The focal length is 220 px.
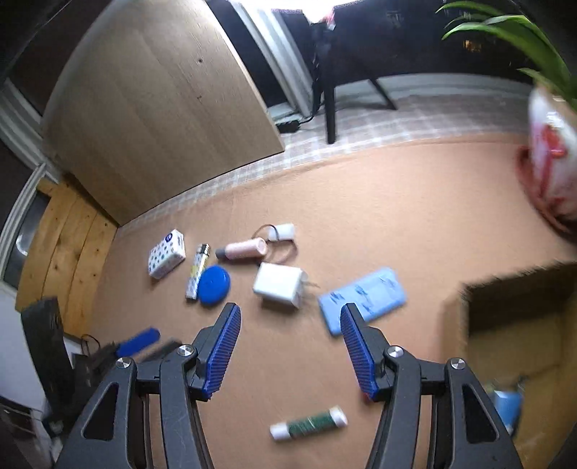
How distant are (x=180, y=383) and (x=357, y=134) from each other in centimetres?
36.4

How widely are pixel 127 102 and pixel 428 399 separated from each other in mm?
592

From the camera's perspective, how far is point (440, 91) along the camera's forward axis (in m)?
0.28

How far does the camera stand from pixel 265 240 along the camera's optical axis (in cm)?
27.7

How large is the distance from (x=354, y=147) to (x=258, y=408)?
0.36 m

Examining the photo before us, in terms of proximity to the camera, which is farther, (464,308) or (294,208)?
(294,208)

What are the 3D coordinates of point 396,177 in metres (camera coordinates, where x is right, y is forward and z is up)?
(0.132, 0.241, 0.090)

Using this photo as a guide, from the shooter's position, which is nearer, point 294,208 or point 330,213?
point 330,213

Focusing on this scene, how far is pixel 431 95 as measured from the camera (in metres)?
0.28

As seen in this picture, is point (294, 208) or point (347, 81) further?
point (347, 81)

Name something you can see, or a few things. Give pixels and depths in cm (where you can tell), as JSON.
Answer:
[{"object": "cardboard box", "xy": [505, 324]}, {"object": "green-labelled tube", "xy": [308, 422], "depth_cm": 15.5}]

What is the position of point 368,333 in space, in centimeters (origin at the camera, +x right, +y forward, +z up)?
(3.5, 8.9, -3.6)

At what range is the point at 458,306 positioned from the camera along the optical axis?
0.11m

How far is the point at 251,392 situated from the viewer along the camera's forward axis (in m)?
0.20

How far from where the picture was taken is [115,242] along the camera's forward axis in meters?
0.52

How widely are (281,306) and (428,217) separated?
0.19m

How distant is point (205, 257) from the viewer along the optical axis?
303 millimetres

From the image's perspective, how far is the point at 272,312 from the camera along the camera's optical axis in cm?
23.2
